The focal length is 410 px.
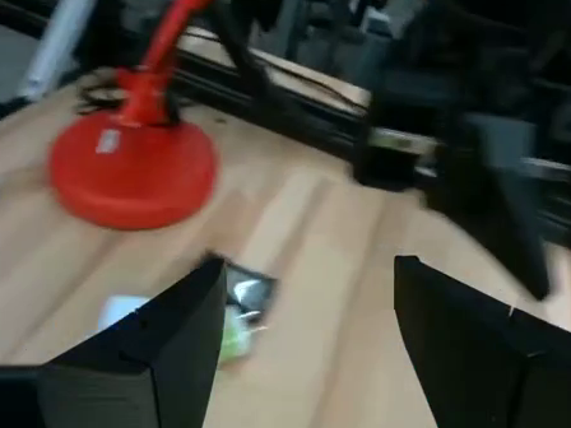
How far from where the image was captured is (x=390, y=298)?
1.128 feet

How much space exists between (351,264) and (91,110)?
307mm

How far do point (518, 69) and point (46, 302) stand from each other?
0.315m

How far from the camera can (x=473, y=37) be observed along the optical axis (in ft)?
0.686

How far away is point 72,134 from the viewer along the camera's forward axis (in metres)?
0.365

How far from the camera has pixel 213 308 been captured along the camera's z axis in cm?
9.0

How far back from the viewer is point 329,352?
0.978ft

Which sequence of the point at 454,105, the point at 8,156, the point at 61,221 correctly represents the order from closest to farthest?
the point at 454,105 < the point at 61,221 < the point at 8,156

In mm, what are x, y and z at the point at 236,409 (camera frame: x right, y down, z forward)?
(-30, 121, 258)

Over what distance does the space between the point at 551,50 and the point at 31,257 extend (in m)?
0.341

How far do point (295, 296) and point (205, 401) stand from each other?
0.787 feet

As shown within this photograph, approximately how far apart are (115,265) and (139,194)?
60 mm

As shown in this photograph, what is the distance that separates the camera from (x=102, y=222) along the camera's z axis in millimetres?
329

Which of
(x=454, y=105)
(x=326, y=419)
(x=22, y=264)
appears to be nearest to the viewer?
(x=454, y=105)

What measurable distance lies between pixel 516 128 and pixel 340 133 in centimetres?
29.4

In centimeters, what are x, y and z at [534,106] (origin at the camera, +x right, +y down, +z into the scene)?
(11.5, -5.0, 19.2)

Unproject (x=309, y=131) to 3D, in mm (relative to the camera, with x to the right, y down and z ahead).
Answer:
(26, -92, 467)

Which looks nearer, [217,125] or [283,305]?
[283,305]

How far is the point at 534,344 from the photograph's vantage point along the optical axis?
0.063 meters

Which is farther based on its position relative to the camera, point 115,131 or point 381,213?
point 381,213

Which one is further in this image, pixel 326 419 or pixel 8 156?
pixel 8 156

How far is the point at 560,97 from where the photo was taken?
19.2cm

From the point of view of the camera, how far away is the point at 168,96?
0.386 meters
